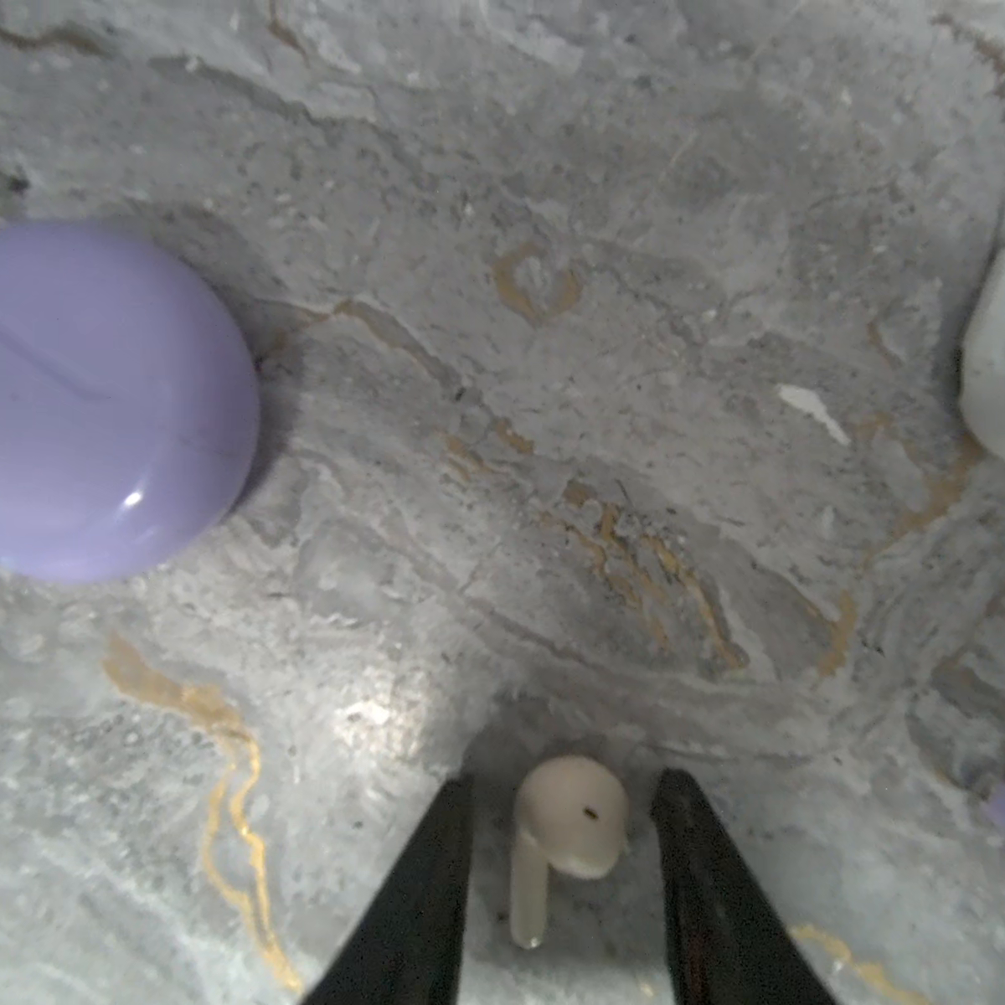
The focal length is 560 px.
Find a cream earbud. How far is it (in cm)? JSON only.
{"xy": [568, 827], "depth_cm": 9.0}
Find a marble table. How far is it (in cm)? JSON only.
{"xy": [575, 347], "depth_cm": 9.5}
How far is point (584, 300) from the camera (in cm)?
9.4
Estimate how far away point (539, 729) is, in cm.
9.7
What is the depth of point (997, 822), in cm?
9.2
